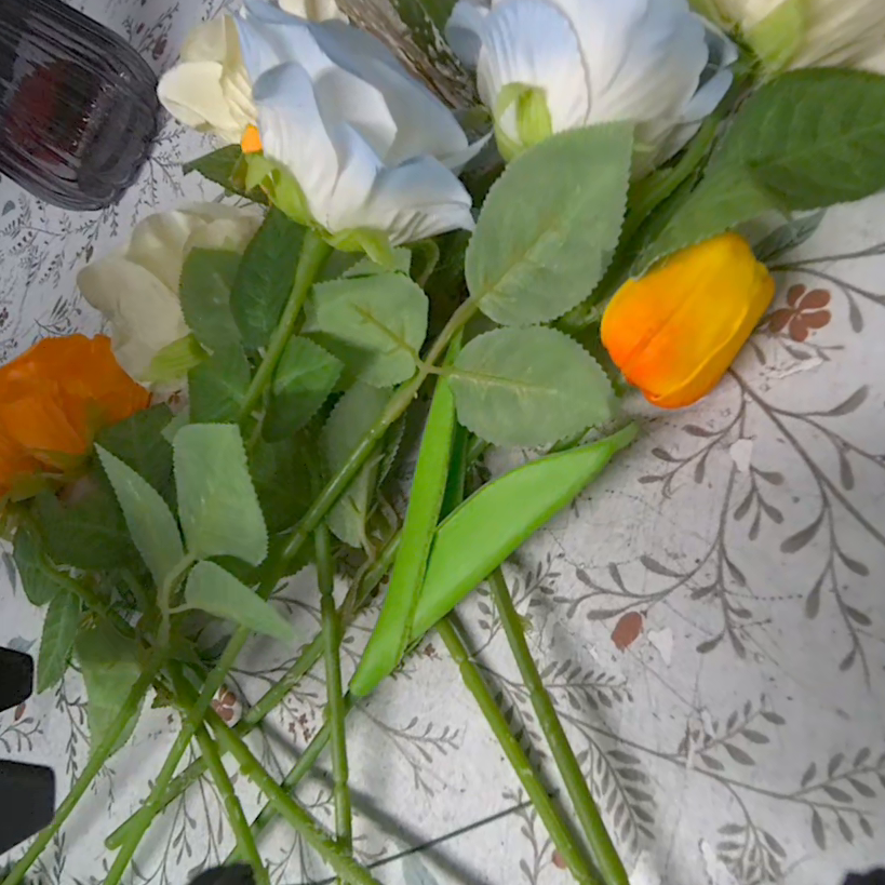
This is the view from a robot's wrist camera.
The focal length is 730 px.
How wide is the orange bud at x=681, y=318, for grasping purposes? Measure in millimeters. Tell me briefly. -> Edge to edge, the orange bud at x=681, y=318 spans 30 mm.
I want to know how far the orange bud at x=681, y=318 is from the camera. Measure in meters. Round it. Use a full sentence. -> The range from the camera to the orange bud at x=681, y=318 is 0.18 m.
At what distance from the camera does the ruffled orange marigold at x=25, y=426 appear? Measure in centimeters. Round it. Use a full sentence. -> In camera coordinates, the ruffled orange marigold at x=25, y=426 has a depth of 33 cm.
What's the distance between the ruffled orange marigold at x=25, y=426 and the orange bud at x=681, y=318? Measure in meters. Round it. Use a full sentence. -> The straight-line distance between the ruffled orange marigold at x=25, y=426 and the orange bud at x=681, y=318 is 0.31 m.
